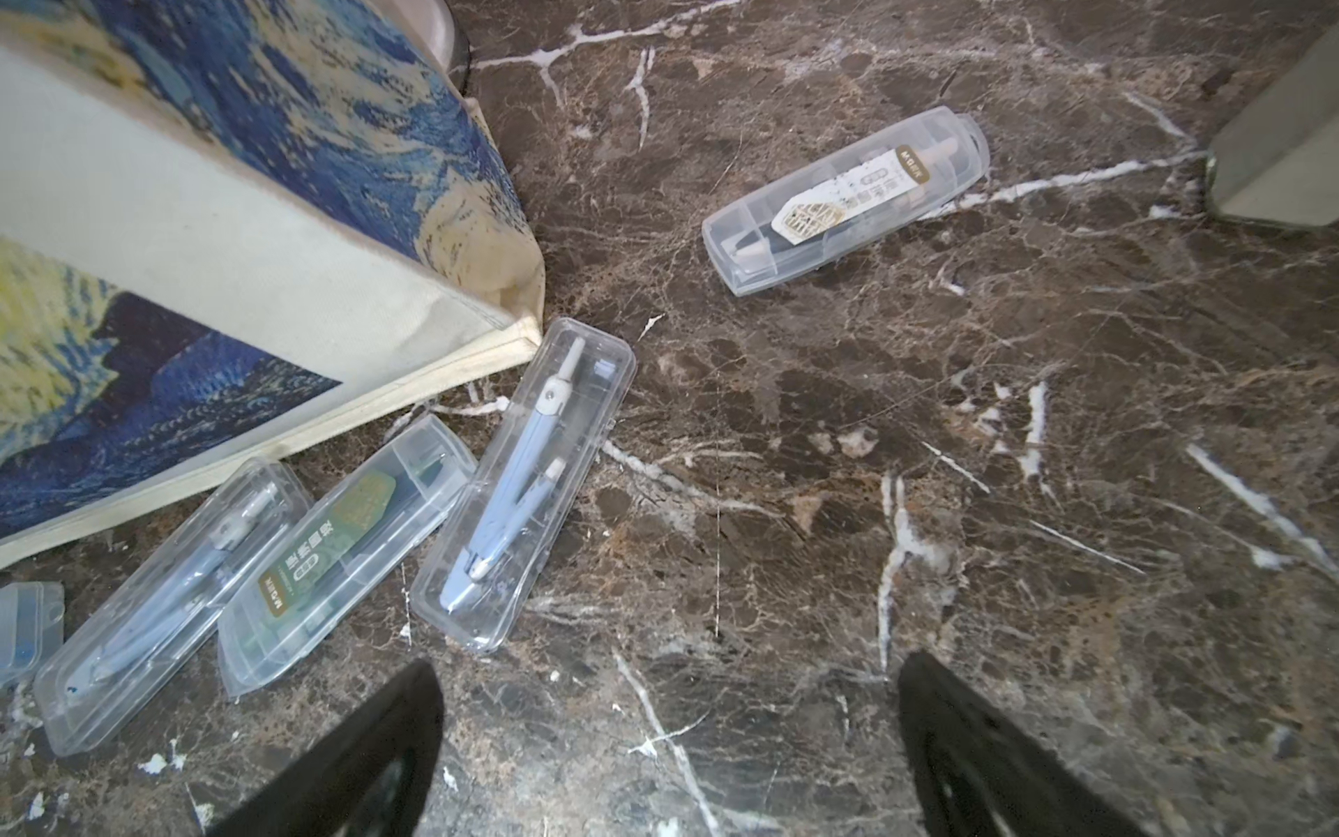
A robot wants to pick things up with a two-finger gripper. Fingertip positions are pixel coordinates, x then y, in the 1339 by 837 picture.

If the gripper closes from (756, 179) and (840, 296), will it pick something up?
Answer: Yes

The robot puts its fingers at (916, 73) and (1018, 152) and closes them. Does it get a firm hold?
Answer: No

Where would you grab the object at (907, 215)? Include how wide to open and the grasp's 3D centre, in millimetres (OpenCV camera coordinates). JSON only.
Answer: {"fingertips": [[810, 139], [928, 267]], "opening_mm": 89, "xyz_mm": [98, -99, 230]}

